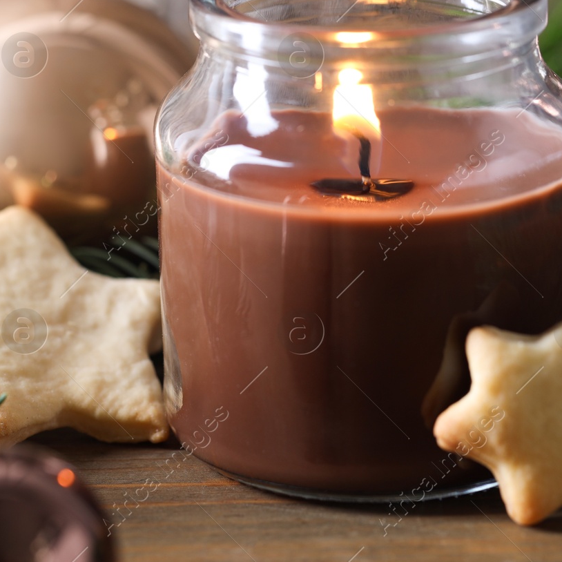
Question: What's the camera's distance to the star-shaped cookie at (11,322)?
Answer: Approx. 34.1 cm.

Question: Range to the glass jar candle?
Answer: Approx. 29.1 cm.

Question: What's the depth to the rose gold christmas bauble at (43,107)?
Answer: Approx. 38.6 cm.

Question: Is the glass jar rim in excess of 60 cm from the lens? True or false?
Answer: False.

